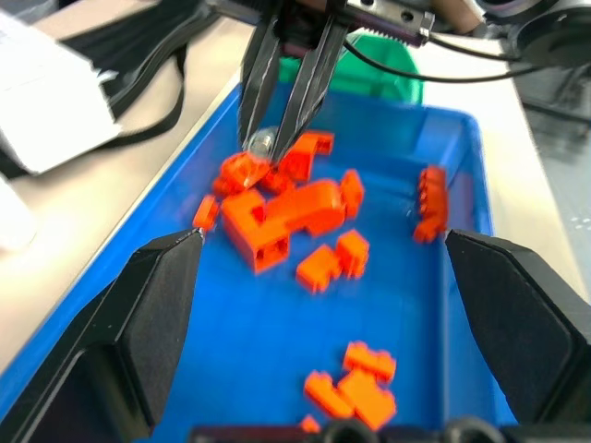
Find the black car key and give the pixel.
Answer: Not in view
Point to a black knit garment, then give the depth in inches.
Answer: Black knit garment not visible
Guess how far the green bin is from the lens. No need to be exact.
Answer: About 14 inches
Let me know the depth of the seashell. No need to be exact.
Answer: Not in frame
